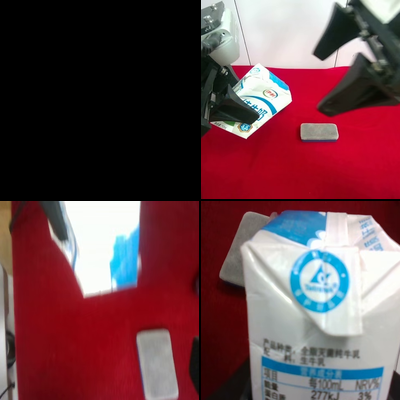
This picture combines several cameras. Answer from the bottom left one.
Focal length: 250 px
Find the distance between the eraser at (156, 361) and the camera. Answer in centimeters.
About 41.3 centimeters
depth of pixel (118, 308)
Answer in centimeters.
About 44.9 centimeters
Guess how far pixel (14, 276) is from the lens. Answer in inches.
About 17.9 inches
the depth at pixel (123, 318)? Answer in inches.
About 17.5 inches
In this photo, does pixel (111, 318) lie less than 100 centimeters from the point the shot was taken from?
Yes
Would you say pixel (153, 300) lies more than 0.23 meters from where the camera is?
Yes
